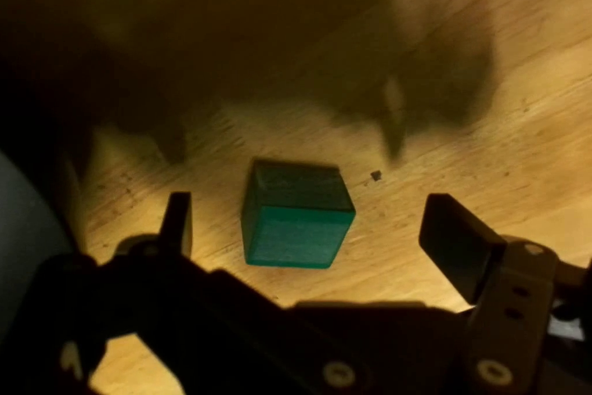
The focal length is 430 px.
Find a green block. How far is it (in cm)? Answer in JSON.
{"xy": [298, 207], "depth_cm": 16.4}
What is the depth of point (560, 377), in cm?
7.7
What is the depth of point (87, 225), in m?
0.198
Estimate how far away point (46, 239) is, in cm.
18.0
